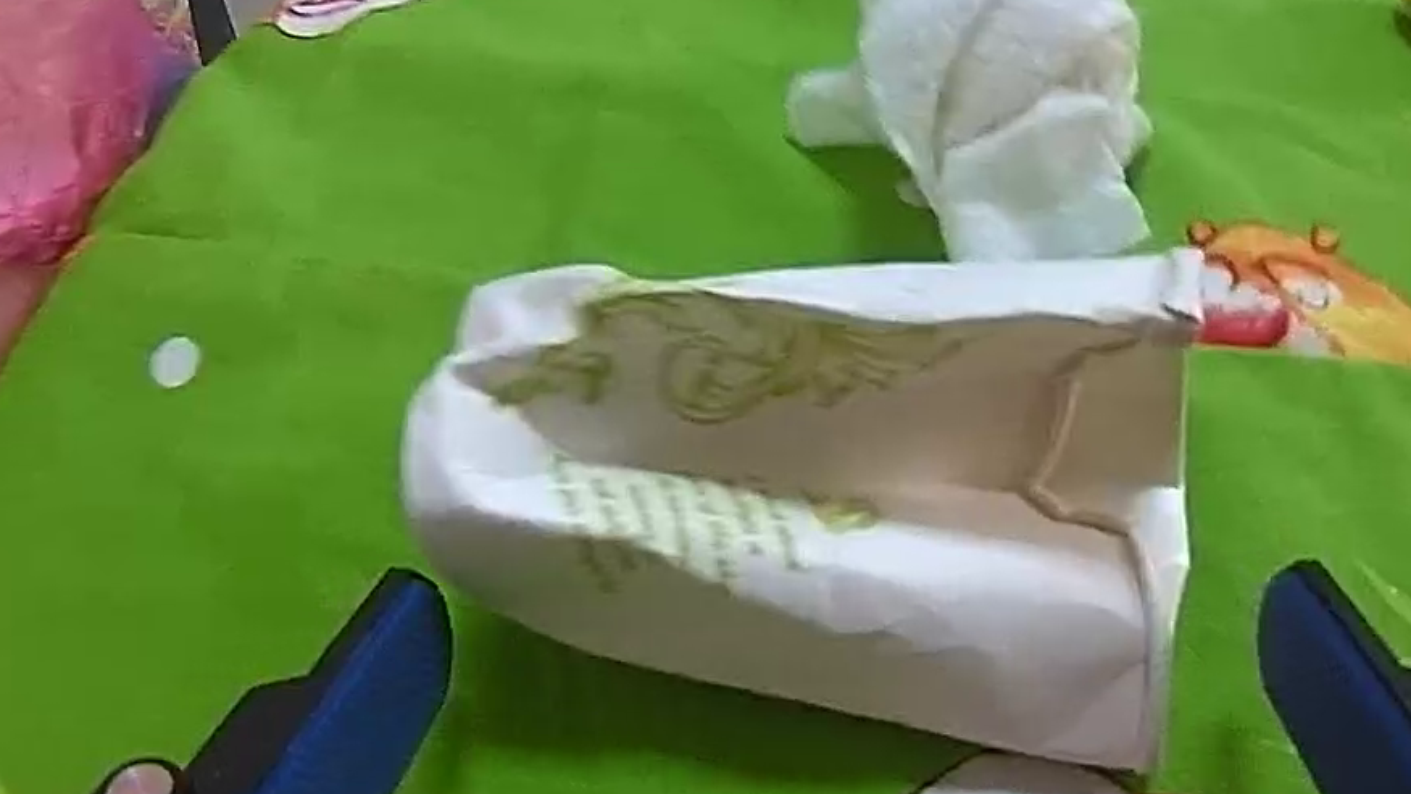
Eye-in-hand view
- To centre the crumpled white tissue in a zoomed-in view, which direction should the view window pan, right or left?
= right
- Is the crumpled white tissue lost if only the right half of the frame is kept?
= no
